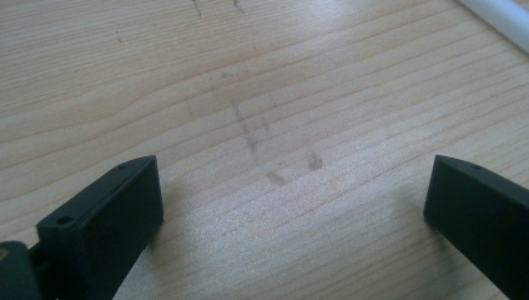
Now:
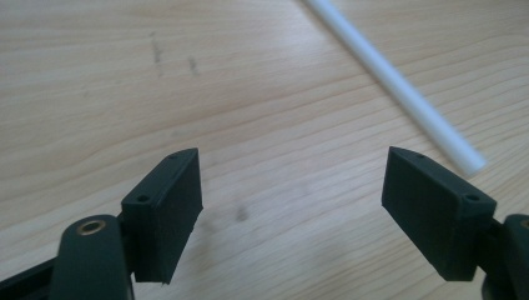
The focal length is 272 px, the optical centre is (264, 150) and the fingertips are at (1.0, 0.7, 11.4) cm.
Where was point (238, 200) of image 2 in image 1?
[310, 145]
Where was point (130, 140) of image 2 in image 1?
[173, 85]
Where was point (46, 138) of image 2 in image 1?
[82, 87]
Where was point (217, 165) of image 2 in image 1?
[278, 107]
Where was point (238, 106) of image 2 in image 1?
[294, 42]
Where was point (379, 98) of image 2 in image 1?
[465, 23]
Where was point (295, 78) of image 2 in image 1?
[357, 7]
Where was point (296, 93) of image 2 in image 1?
[360, 23]
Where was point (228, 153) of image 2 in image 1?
[290, 93]
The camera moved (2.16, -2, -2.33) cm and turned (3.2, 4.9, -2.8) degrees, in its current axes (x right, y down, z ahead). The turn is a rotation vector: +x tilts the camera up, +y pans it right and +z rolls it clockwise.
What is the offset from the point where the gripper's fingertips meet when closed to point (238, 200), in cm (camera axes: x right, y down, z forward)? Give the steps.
Match in image 1: (310, 145)
Lens distortion: small
Corrected for the turn = (310, 145) rotated by (-3.2, -4.9, 2.8) degrees = (286, 162)
Disparity in x = 286 - 238 = 48 px
Pixels from centre = 286 - 264 = 22 px
Depth = (focal length * move right - pixels from centre * move ahead) / disparity = (272 * 2.16 - 22 * (-2.33)) / 48 = (587.52 - (-51.26)) / 48 = 638.78 / 48 = 13.3 cm
Right of the camera = (x - centre x) * depth / focal length = (238 - 264) * 13.3 / 272 = -1.3 cm
Down from the camera = (y - centre y) * depth / focal length = (200 - 150) * 13.3 / 272 = 2.4 cm
Offset = (right, down, depth) - fingertips = (-1.3, 2.4, 13.3) - (1.0, 0.7, 11.4) = (-2.3, 1.7, 1.9) cm
Between the fingers? no
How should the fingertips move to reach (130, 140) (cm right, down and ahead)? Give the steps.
Match in image 1: (173, 85)
Lens distortion: small
Corrected for the turn = (173, 85) rotated by (-3.2, -4.9, 2.8) degrees = (151, 94)
Disparity in y = 94 - 140 = -46 px
Pixels from centre = 94 - 150 = -56 px
Depth = (focal length * move down - pixels from centre * move ahead) / disparity = (272 * (-2) - (-56) * (-2.33)) / (-46) = (-544 - 130.48) / (-46) = -674.48 / (-46) = 14.7 cm
Right of the camera = (x - centre x) * depth / focal length = (130 - 264) * 14.7 / 272 = -7.2 cm
Down from the camera = (y - centre y) * depth / focal length = (140 - 150) * 14.7 / 272 = -0.5 cm
Offset = (right, down, depth) - fingertips = (-7.2, -0.5, 14.7) - (1.0, 0.7, 11.4) = (-8.2, -1.2, 3.3) cm
Between the fingers? no
